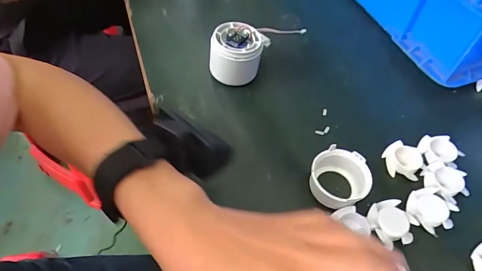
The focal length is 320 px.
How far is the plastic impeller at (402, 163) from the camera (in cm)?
33.0
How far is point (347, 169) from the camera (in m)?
0.289
